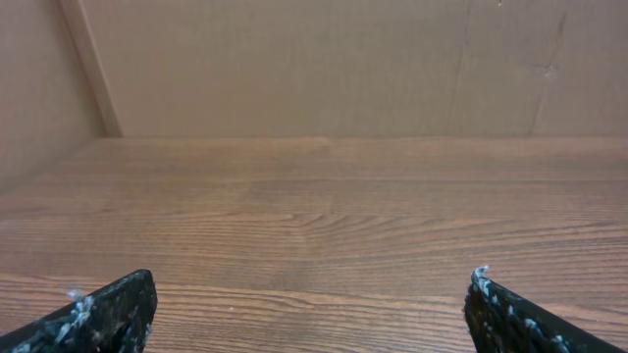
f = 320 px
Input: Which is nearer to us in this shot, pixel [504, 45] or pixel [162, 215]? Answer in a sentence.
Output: Pixel [162, 215] is in front.
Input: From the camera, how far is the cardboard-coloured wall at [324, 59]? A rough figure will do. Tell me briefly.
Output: Approximately 22 inches.
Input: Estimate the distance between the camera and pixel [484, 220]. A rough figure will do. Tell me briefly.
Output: Estimated at 15 inches.
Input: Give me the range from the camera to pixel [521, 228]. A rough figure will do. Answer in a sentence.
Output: I'd say 14 inches.
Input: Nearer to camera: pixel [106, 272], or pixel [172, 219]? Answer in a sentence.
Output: Pixel [106, 272] is closer to the camera.
